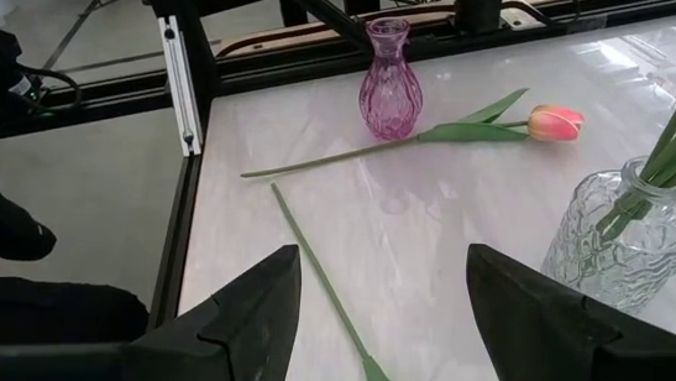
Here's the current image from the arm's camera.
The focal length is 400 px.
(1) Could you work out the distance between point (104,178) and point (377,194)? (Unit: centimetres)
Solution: 180.9 cm.
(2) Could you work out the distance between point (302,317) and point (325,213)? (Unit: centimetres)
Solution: 9.8 cm.
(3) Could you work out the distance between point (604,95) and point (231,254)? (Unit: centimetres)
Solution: 41.0 cm.
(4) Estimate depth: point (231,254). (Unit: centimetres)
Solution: 33.2 cm.
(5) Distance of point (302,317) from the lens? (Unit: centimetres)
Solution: 28.4 cm.
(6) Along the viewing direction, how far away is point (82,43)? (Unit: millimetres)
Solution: 2960 mm.
